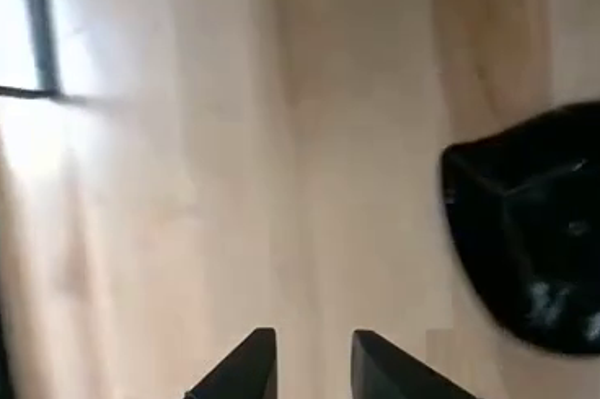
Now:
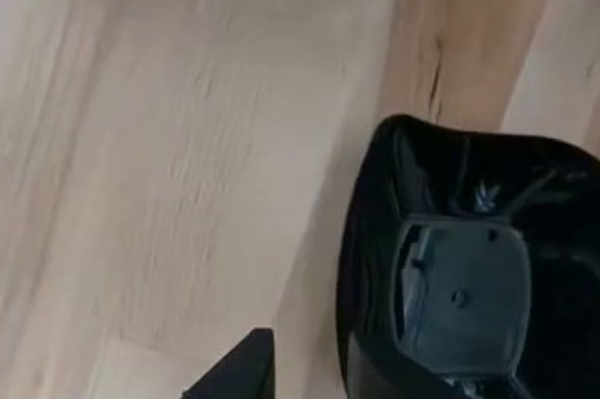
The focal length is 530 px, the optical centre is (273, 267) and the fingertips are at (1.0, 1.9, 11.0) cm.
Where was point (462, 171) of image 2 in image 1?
[514, 154]
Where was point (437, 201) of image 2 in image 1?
[502, 182]
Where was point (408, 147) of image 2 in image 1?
[463, 161]
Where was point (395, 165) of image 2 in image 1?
[464, 172]
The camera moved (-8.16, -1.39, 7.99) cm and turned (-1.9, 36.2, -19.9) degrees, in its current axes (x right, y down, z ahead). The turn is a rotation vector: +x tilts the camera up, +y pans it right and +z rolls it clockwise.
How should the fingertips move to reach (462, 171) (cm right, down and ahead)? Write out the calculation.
Same point in image 1: (514, 154)
Lens distortion: small
With the camera's turn undone = (514, 154) rotated by (1.9, -36.2, 19.9) degrees = (195, 172)
Shift in x = 195 - 462 = -267 px
Pixels from centre = 195 - 273 = -78 px
Depth = (focal length · move right - pixels from centre · move ahead) / shift = (530 · (-8.16) - (-78) · 7.99) / (-267) = (-4324.8 - (-623.22)) / (-267) = -3701.58 / (-267) = 13.9 cm
Right of the camera = (x - centre x) · depth / focal length = (462 - 273) · 13.9 / 530 = 5.0 cm
Down from the camera = (y - centre y) · depth / focal length = (171 - 267) · 13.9 / 530 = -2.5 cm
From the fingertips = (right, down, depth) - fingertips = (5.0, -2.5, 13.9) - (1.0, 1.9, 11.0) = (4.0, -4.4, 2.9) cm
Between the fingers? no
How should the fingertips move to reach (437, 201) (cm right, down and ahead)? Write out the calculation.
Same point in image 1: (502, 182)
Lens distortion: small
With the camera's turn undone = (502, 182) rotated by (1.9, -36.2, 19.9) degrees = (176, 191)
Shift in x = 176 - 437 = -261 px
Pixels from centre = 176 - 273 = -97 px
Depth = (focal length · move right - pixels from centre · move ahead) / shift = (530 · (-8.16) - (-97) · 7.99) / (-261) = (-4324.8 - (-775.03)) / (-261) = -3549.77 / (-261) = 13.6 cm
Right of the camera = (x - centre x) · depth / focal length = (437 - 273) · 13.6 / 530 = 4.2 cm
Down from the camera = (y - centre y) · depth / focal length = (201 - 267) · 13.6 / 530 = -1.7 cm
From the fingertips = (right, down, depth) - fingertips = (4.2, -1.7, 13.6) - (1.0, 1.9, 11.0) = (3.2, -3.6, 2.6) cm
Between the fingers? no
